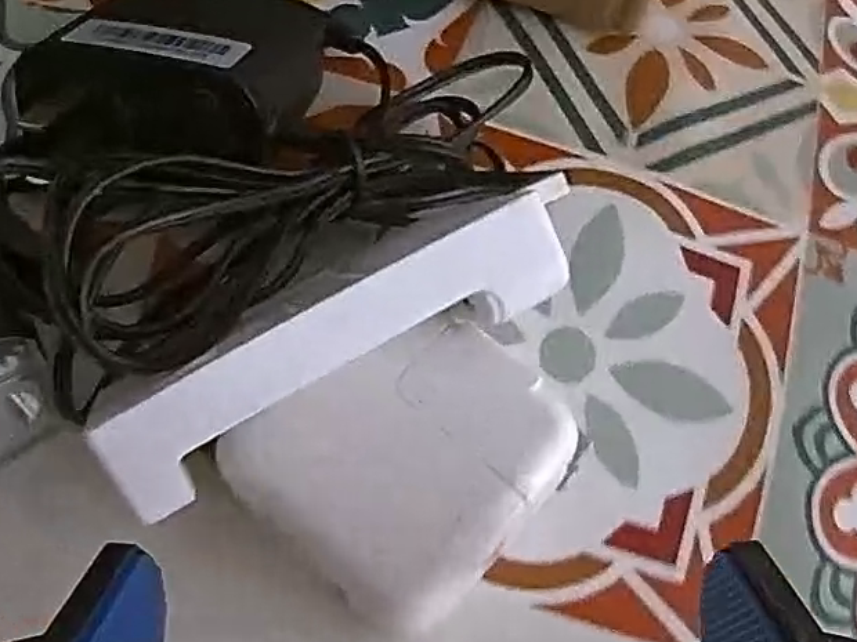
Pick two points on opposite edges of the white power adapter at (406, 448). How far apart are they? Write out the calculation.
Real span: about 4.4 cm
Endpoints: (305, 556), (502, 347)
Apparent span = sqrt((502 - 305)^2 + (556 - 347)^2) = 287 px
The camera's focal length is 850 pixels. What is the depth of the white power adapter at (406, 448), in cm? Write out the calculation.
Distance = focal length * real span / apparent span = 850 * 4.4 / 287 = 13.0 cm
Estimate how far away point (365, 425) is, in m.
0.126
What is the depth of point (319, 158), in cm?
15.5
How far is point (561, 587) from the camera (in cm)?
14.6
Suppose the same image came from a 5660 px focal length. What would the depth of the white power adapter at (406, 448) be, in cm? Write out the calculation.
Distance = focal length * real span / apparent span = 5660 * 4.4 / 287 = 86.8 cm
